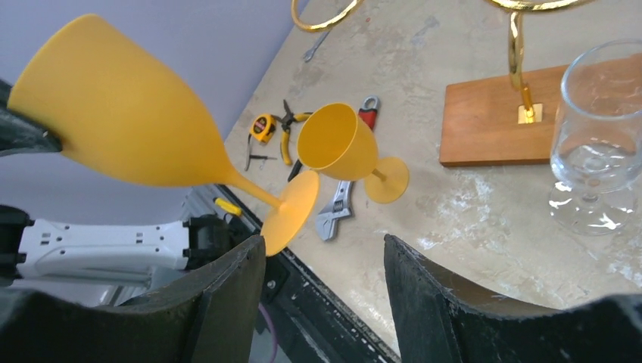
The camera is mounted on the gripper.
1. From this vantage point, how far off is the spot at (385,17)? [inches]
In this image, the depth of the spot at (385,17) is roughly 24.2 inches.
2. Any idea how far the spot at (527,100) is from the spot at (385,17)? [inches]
The spot at (527,100) and the spot at (385,17) sit about 13.8 inches from each other.
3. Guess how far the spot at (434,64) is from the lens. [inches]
The z-distance from the camera to the spot at (434,64) is 20.5 inches.
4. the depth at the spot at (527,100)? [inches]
The camera is separated from the spot at (527,100) by 14.4 inches.
